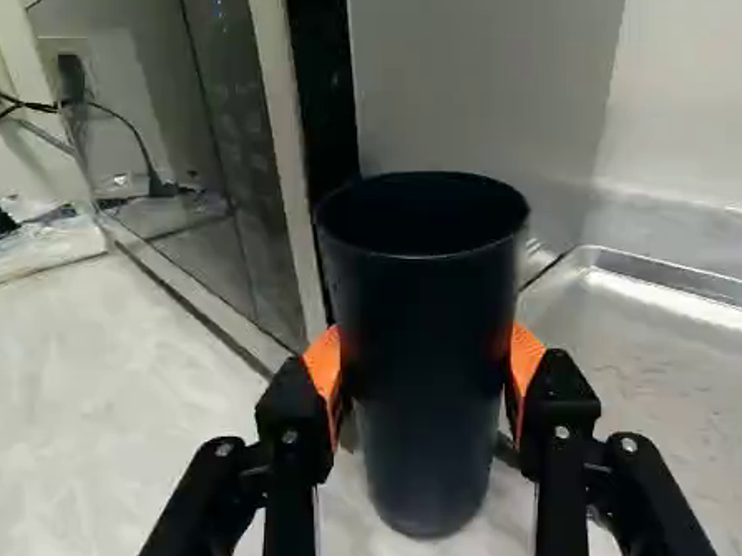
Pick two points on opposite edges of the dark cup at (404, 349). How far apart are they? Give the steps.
Real span ≈ 6.3 cm
Edge pixels: (342, 341), (506, 363)
Apparent span = √((506 − 342)² + (363 − 341)²) = 165 px
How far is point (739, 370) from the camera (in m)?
0.32
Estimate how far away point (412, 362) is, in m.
0.14
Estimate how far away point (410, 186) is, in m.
0.17
